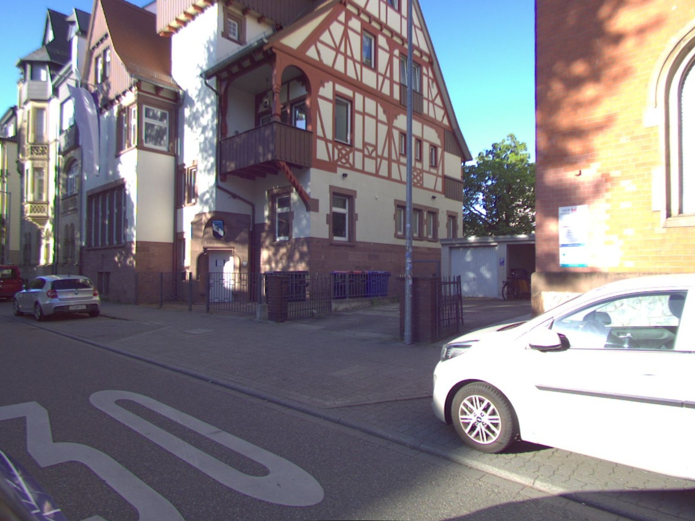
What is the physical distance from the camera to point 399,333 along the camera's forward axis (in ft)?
32.8

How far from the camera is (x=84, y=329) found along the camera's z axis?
40.2ft

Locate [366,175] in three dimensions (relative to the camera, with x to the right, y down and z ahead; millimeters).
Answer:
(819, -3500, 18304)

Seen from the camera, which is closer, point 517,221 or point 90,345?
point 90,345

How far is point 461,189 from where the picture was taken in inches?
947

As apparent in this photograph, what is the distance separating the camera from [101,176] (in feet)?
68.2

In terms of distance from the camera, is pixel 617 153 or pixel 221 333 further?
pixel 221 333

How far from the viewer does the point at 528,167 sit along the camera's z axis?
1409 inches

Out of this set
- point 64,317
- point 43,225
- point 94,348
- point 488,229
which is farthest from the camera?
point 488,229

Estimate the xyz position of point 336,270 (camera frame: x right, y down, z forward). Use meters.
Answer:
(-0.41, 0.39, 16.91)

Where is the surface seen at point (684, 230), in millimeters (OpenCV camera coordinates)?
(4477, -385, 5623)

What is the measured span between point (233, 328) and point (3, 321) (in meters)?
9.62

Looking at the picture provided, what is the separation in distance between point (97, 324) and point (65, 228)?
1414cm

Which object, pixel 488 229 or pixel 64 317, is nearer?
pixel 64 317

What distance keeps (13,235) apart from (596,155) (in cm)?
4325

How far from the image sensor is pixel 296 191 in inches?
615

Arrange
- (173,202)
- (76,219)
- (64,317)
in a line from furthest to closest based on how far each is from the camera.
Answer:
(76,219) → (173,202) → (64,317)

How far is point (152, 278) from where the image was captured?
60.8 ft

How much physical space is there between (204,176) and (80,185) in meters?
13.4

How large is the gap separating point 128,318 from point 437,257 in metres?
14.4

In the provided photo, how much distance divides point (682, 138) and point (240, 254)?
49.4 ft

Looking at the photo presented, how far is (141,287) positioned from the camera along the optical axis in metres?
18.2

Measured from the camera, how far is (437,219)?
2242cm
